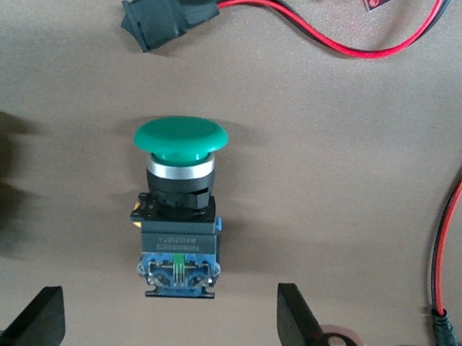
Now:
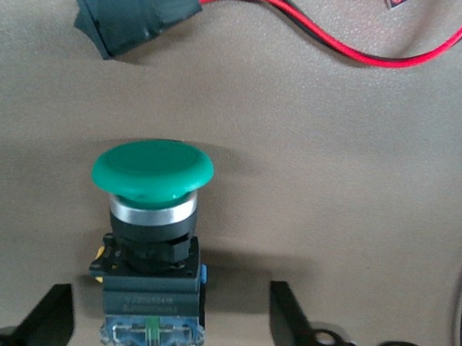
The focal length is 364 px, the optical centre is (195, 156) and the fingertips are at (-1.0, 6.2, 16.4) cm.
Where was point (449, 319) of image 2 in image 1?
[422, 268]
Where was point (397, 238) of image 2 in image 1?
[378, 199]
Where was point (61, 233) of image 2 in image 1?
[103, 193]
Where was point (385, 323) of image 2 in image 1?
[369, 271]
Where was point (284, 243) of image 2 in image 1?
[285, 203]
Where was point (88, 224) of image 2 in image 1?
[125, 186]
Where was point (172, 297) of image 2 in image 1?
[195, 238]
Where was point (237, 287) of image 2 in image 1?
[246, 241]
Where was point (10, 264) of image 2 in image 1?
[62, 218]
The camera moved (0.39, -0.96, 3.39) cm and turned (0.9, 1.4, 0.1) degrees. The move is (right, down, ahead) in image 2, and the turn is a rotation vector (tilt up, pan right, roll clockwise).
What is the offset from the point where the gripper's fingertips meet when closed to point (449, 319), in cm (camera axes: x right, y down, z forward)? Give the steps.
In image 1: (422, 268)
Lens distortion: small
Without the rotation = (422, 268) rotated by (-0.9, -1.4, -0.1) degrees = (411, 272)
Disparity in y = 272 - 319 = -47 px
Pixels from centre = 272 - 156 = 116 px
Depth = (focal length * move down - pixels from centre * move ahead) / disparity = (364 * (-0.96) - 116 * 3.39) / (-47) = (-349.44 - 393.24) / (-47) = -742.68 / (-47) = 15.8 cm
Right of the camera ≈ 11.2 cm
Down from the camera ≈ 7.2 cm
From the fingertips = (right, down, depth) - fingertips = (11.2, 7.2, 15.8) - (-1.0, 6.2, 16.4) = (12.2, 1.0, -0.6) cm
Would the fingertips close on that exact spot? no
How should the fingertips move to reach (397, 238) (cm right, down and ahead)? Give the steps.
In image 1: (378, 199)
Lens distortion: small
Without the rotation = (378, 199) rotated by (-0.9, -1.4, -0.1) degrees = (367, 204)
Disparity in y = 204 - 238 = -34 px
Pixels from centre = 204 - 156 = 48 px
Depth = (focal length * move down - pixels from centre * move ahead) / disparity = (364 * (-0.96) - 48 * 3.39) / (-34) = (-349.44 - 162.72) / (-34) = -512.16 / (-34) = 15.1 cm
Right of the camera ≈ 8.5 cm
Down from the camera ≈ 3.5 cm
From the fingertips = (right, down, depth) - fingertips = (8.5, 3.5, 15.1) - (-1.0, 6.2, 16.4) = (9.5, -2.7, -1.3) cm
Would the fingertips close on that exact spot? no
